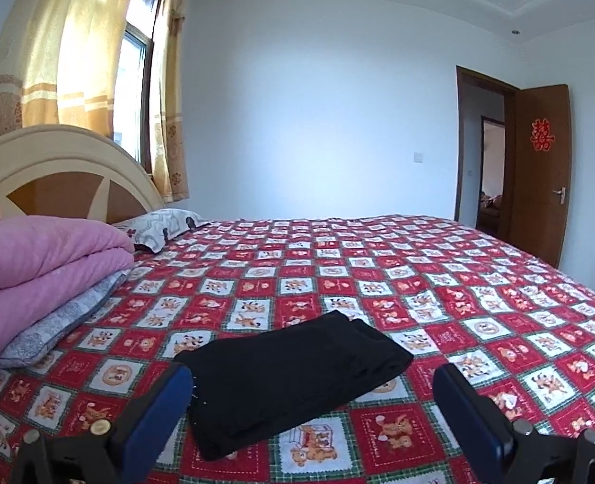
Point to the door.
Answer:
(541,167)

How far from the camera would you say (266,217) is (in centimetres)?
253.3

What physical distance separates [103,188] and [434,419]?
4.695ft

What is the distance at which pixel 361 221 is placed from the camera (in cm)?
160.1

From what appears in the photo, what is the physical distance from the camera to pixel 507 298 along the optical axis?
0.586 meters

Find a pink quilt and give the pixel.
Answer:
[25, 281]

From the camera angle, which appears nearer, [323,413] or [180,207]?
[323,413]

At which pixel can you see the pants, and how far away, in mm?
[291, 375], 322 mm

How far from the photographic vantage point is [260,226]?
4.768ft

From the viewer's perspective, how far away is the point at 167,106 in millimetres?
1647

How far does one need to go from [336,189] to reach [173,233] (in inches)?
64.56

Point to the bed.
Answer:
(485, 300)

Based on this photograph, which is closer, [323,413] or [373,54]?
[323,413]

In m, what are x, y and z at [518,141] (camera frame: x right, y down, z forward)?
(2.330, -1.187, 2.323)

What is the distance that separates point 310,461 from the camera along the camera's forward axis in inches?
9.24

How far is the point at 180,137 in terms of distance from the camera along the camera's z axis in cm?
178.5

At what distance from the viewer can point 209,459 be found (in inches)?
9.02

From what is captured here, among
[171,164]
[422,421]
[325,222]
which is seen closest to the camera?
[422,421]

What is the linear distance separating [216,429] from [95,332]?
1.275 ft

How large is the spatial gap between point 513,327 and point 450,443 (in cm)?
34.0

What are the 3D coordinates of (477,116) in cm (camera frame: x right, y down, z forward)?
(285.3, -216.6, 374.0)
